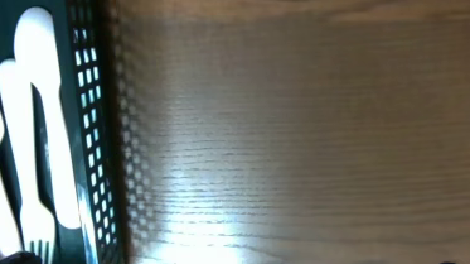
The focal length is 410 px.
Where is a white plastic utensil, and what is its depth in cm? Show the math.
Location: (33, 41)
Edges: (30, 9), (59, 222)
Span in the image = √((59 - 30)² + (222 - 9)²) = 215 px
Real span ≈ 15.2 cm
Depth = focal length × real span / span in the image = 410 × 15.2 / 215 = 29.0 cm
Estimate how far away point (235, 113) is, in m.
0.291
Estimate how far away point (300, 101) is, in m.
0.287
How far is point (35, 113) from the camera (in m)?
0.287
